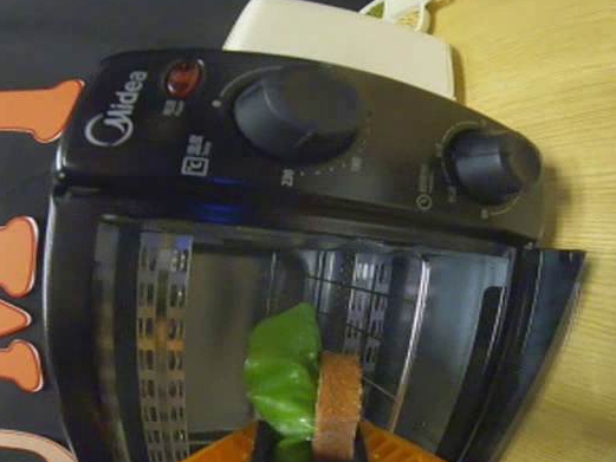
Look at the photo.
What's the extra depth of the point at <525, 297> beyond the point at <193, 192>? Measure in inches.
1.6
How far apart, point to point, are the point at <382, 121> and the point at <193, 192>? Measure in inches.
2.7
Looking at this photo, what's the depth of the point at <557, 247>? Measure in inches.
6.2
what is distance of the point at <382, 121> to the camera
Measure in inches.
5.0
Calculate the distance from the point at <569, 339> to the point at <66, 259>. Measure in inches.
7.8
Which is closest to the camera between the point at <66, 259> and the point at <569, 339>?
point at <66, 259>
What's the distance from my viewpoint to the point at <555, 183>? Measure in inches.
6.4
